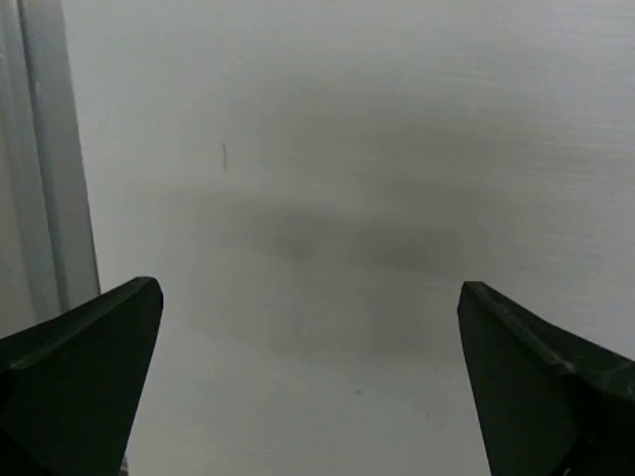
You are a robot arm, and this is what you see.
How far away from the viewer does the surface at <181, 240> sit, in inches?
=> About 11.1in.
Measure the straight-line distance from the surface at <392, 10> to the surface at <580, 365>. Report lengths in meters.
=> About 0.169m.
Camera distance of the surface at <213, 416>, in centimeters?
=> About 32.8cm.
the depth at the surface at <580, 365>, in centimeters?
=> About 8.5cm.
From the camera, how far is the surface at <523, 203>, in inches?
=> About 9.0in.
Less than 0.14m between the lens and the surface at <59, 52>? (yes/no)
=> No.
